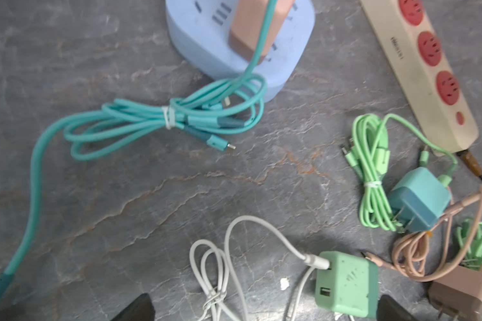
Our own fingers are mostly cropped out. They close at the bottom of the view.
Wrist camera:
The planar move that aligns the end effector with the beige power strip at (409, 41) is 0.15 metres to the right and 0.11 metres up.
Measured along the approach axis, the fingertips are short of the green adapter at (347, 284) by 0.05 metres.
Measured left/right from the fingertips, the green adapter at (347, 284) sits 0.06 metres to the right.
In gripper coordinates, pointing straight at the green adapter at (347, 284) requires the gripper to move down.
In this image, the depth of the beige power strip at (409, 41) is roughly 0.22 metres.
